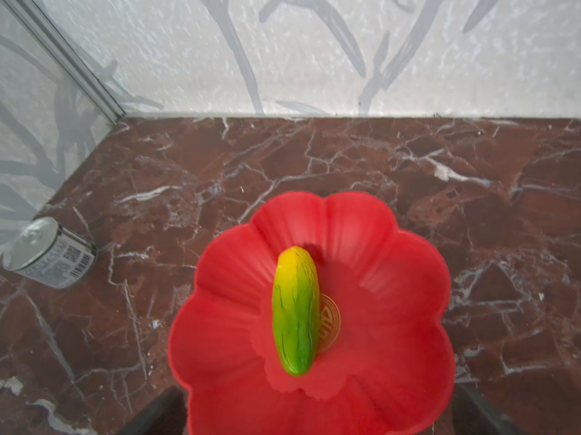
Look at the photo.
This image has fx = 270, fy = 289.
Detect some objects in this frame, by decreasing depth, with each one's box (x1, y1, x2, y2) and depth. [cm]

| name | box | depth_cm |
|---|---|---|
| metal can | [3, 217, 97, 289] | 34.5 |
| green yellow toy cucumber | [272, 246, 320, 376] | 24.9 |

